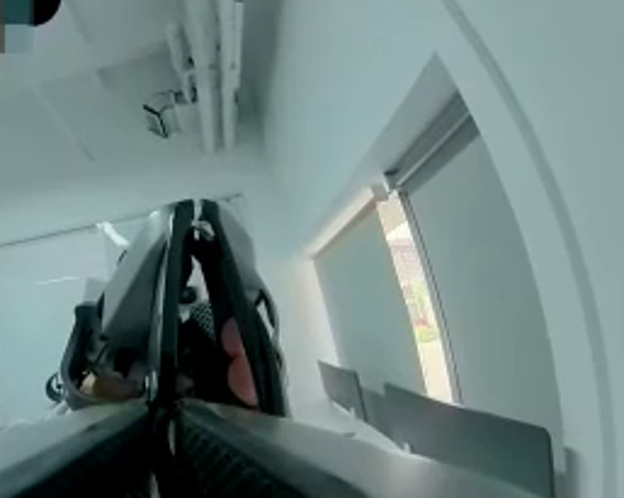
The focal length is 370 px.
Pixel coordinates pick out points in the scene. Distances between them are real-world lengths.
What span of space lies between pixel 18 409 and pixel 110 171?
200.3cm

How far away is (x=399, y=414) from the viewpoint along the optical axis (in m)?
1.25

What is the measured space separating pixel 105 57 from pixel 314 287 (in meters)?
2.35

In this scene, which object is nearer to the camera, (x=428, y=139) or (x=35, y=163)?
(x=428, y=139)

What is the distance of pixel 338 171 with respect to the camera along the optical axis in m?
1.56

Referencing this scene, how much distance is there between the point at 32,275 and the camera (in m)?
2.17

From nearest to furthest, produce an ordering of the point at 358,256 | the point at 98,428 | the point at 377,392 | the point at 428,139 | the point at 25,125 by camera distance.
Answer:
the point at 98,428, the point at 428,139, the point at 377,392, the point at 358,256, the point at 25,125

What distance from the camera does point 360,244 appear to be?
193.2 centimetres

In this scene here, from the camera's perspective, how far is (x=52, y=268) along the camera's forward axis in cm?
222.4

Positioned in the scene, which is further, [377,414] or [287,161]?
[287,161]

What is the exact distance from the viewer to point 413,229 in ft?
4.73

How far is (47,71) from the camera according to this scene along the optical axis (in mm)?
2108

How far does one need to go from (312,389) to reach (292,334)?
405 mm

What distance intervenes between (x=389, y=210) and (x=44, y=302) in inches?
93.42

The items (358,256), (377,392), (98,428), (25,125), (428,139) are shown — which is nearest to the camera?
(98,428)

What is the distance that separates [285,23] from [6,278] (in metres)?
2.65

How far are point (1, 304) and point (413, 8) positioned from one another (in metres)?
3.01

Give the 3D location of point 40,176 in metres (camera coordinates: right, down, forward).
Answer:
(-2.125, -0.589, 2.304)

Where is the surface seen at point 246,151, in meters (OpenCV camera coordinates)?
(-0.490, -0.771, 2.823)

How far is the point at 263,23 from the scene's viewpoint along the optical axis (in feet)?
6.54

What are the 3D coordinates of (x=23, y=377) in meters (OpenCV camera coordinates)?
(-1.987, 1.008, 1.990)

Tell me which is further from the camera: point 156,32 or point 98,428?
point 156,32

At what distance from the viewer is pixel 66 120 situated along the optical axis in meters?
2.42
